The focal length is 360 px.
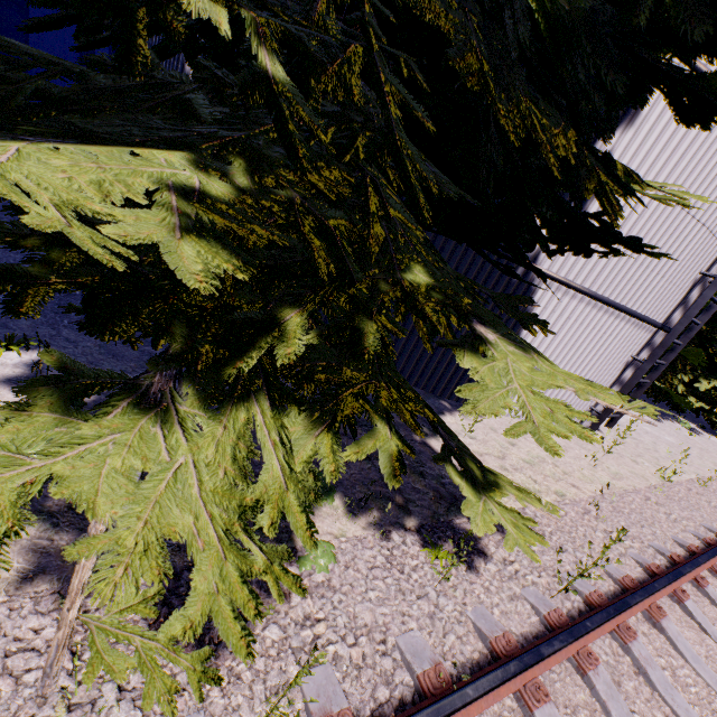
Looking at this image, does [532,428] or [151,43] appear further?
[151,43]

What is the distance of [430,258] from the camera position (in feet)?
11.4

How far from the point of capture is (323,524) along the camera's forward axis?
11.1ft

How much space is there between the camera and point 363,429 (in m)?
4.99

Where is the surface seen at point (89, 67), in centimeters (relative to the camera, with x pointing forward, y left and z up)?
(322, 242, 261)

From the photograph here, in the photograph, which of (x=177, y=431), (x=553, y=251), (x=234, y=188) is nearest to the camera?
(x=177, y=431)

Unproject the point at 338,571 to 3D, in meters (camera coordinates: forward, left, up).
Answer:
(2.96, 0.16, -1.77)

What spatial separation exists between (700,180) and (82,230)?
8.15 meters

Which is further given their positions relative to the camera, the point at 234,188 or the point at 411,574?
the point at 411,574

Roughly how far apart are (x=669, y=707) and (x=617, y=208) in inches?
163

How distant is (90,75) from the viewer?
122 inches

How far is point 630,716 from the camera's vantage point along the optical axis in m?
2.78

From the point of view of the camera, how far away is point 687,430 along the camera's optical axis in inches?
516

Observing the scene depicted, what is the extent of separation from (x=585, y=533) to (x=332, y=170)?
5.39 m

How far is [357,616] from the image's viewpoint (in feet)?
8.77

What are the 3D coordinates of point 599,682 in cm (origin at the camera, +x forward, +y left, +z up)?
(287, -193, -260)

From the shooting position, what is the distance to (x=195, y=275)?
4.42 ft

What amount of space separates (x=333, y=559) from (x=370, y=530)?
69cm

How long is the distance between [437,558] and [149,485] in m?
2.77

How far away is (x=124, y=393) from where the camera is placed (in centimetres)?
192

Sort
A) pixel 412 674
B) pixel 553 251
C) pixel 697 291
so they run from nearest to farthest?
pixel 412 674, pixel 553 251, pixel 697 291

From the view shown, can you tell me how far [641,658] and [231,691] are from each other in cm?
361

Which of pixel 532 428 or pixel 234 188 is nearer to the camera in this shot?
pixel 532 428
